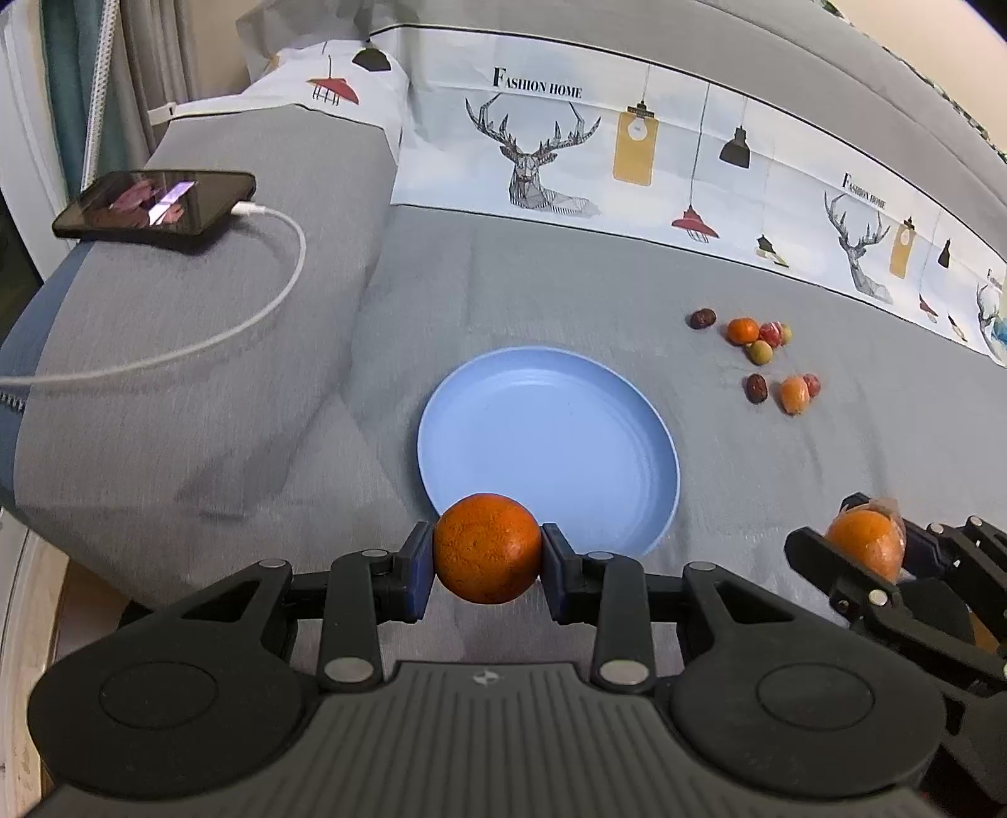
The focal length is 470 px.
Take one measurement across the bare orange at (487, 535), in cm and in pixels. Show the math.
Physical size ≈ 3.4 cm
Endpoints: (487, 493), (487, 604)
Size in pixels = 604 - 493 = 111 px
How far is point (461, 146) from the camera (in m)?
0.582
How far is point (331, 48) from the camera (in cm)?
46.1
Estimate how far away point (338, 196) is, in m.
0.333
